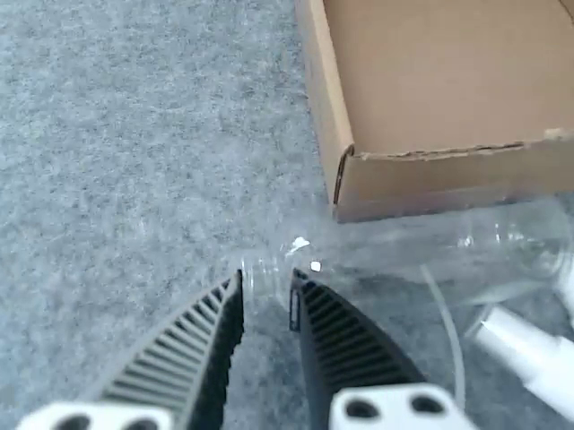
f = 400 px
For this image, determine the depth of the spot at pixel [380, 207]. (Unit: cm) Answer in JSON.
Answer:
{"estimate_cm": 15.3}
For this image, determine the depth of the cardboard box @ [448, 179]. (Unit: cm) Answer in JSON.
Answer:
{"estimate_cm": 14.9}
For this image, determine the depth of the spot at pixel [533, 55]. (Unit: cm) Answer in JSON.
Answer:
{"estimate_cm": 21.4}
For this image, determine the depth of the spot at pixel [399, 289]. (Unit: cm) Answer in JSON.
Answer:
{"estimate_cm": 14.9}
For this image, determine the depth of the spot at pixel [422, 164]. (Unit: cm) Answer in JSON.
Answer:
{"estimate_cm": 13.8}
